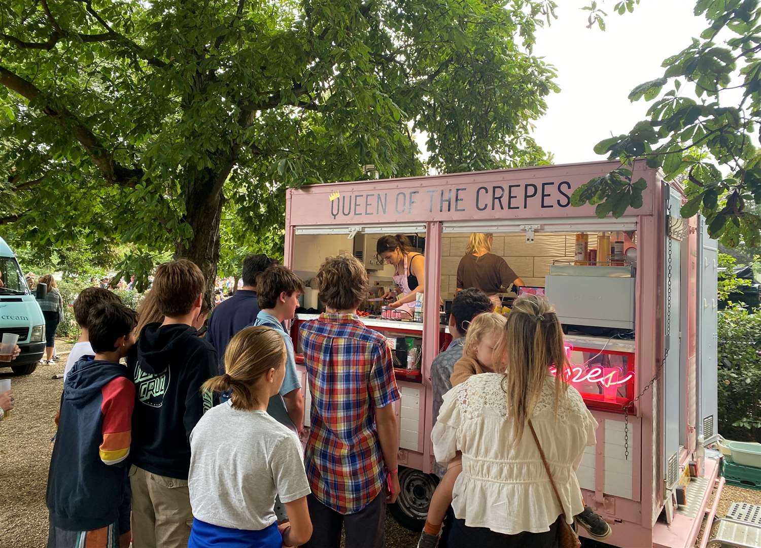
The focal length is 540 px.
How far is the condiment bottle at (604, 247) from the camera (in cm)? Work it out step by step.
Endpoints: (604, 233), (603, 266)
Physical size ≈ 29.3 cm
Size in pixels = √((604 − 603)² + (266 − 233)²) = 33 px
Depth = focal length × physical size ÷ size in pixels = 540 × 29.3 ÷ 33 = 479.5 cm
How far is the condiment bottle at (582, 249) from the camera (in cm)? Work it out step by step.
Endpoints: (582, 233), (580, 265)
Physical size ≈ 28.7 cm
Size in pixels = √((582 − 580)² + (265 − 233)²) = 32 px
Depth = focal length × physical size ÷ size in pixels = 540 × 28.7 ÷ 32 = 484.3 cm
